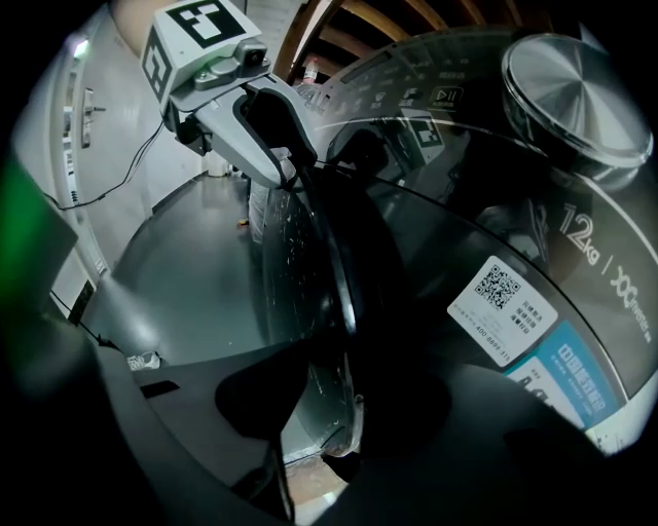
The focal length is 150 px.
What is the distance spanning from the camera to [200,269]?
0.815m

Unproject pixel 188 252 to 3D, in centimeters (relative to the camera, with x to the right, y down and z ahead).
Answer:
(-103.6, -8.4, 88.5)

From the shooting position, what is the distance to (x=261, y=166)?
115mm

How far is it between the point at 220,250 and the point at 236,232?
0.285 meters

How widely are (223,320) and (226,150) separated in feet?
2.555

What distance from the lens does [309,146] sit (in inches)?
5.71

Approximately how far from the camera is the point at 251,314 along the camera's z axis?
0.701 metres

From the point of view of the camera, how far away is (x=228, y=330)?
60.7 centimetres

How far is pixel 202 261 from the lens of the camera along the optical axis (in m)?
0.866

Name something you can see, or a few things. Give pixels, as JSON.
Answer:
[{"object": "white QR sticker", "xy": [501, 298]}, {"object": "chrome knob", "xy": [577, 82]}]

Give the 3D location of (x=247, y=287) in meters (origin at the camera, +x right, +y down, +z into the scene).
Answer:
(-0.489, 0.134, 0.825)

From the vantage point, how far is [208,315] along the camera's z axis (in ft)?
2.041

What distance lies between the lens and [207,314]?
0.625 meters
